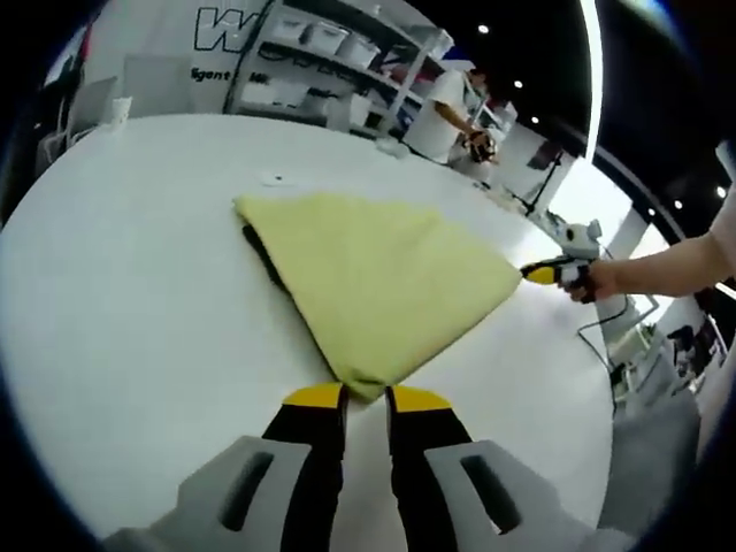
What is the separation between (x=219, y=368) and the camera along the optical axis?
0.330 ft

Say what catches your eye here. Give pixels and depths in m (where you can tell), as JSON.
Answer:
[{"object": "pale yellow garment", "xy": [375, 282], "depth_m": 0.189}, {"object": "standing person", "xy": [443, 110], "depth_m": 1.142}, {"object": "template", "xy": [267, 255], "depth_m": 0.179}, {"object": "round white table", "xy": [127, 323]}]

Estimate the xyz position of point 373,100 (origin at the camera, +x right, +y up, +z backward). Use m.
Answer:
(0.005, 2.121, -2.415)

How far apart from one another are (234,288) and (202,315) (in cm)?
3.1

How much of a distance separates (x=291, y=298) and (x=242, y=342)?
0.157ft

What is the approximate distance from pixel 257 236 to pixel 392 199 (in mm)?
266

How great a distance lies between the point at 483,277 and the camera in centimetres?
28.8

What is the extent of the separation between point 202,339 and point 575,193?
19.540 feet

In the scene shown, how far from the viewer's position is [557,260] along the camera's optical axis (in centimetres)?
34.6

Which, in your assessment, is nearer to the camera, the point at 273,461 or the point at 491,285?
the point at 273,461

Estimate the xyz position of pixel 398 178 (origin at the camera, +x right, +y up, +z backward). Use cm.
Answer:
(6.2, 23.3, -55.5)

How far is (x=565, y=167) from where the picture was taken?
3.72m

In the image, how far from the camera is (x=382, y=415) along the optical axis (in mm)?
117

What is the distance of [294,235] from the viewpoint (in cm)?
19.7

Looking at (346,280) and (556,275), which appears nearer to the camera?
(346,280)

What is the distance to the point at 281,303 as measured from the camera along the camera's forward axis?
0.15m

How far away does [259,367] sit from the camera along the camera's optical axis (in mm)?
113

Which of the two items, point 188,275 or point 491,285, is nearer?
point 188,275
